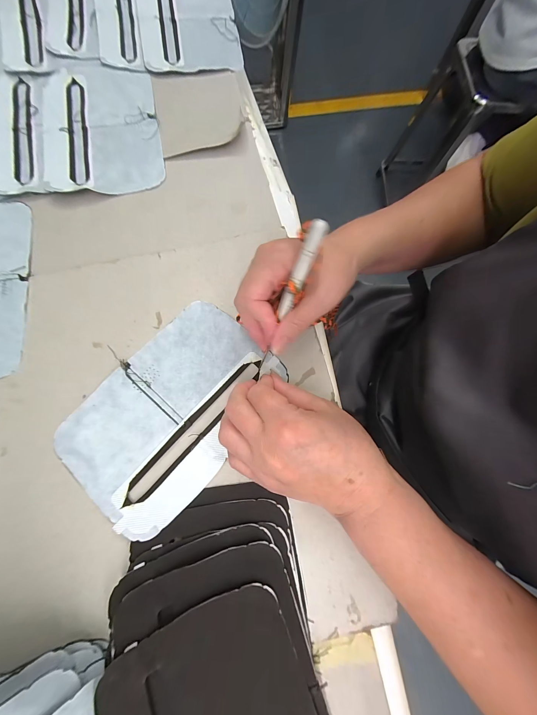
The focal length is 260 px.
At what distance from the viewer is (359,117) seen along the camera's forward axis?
1422 mm

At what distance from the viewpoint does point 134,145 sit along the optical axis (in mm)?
305

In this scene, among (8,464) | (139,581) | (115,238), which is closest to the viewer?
(139,581)

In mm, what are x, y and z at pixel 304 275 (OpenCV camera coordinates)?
(27, -62, 195)

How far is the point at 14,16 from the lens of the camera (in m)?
0.35

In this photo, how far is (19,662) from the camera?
186mm

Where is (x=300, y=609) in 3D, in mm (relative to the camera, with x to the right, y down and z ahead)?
(24, 192, 196)

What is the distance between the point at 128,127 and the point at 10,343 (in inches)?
11.35

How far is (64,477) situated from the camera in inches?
8.74

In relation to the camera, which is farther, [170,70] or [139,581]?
[170,70]

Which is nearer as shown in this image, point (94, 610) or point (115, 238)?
point (94, 610)

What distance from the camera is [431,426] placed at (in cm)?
22.4

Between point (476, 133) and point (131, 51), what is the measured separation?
1.23m

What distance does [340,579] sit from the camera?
0.675ft

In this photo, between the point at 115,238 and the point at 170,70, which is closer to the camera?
the point at 115,238

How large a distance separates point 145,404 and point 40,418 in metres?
0.10

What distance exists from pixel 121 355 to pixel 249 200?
0.719ft

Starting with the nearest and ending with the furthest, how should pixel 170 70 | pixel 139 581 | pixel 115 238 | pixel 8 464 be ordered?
pixel 139 581 → pixel 8 464 → pixel 115 238 → pixel 170 70

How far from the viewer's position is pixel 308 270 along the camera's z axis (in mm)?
192

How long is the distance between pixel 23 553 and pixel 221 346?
23.8 cm

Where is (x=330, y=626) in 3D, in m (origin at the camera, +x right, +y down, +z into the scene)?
(0.047, 0.209, 0.200)

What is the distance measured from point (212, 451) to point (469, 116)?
1231mm

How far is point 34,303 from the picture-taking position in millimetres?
256
